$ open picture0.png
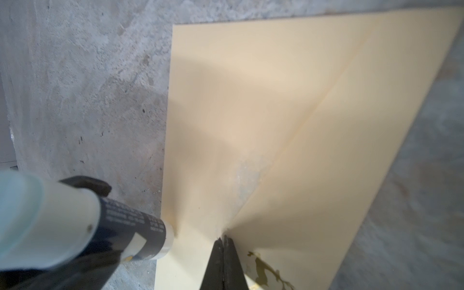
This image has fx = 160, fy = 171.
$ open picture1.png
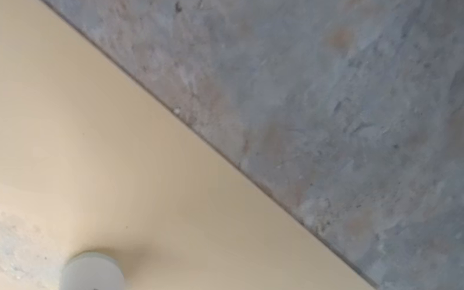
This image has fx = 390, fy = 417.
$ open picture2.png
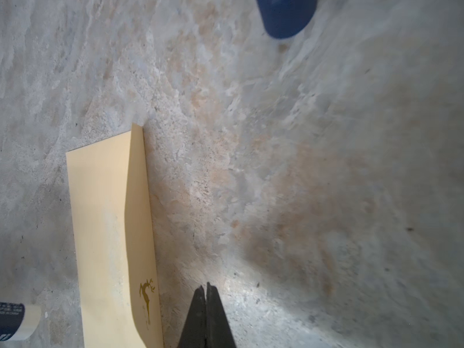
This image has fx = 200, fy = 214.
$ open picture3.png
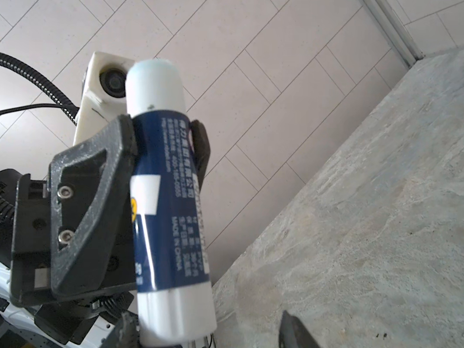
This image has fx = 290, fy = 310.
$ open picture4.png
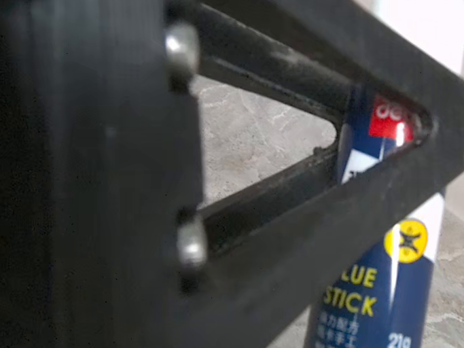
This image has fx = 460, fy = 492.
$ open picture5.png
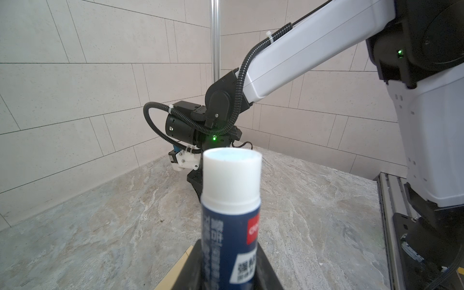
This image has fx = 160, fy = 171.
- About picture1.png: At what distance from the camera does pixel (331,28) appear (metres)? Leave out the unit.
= 0.131
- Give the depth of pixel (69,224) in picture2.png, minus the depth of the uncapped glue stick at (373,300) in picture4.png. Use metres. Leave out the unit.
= 0.097
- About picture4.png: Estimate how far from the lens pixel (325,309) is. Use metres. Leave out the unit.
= 0.093
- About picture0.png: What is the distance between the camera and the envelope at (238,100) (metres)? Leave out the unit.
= 0.081
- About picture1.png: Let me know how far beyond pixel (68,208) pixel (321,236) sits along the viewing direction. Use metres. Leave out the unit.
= 0.036
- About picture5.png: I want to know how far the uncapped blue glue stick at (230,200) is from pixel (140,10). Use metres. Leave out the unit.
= 0.694
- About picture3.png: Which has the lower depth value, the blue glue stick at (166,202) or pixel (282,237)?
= blue glue stick at (166,202)
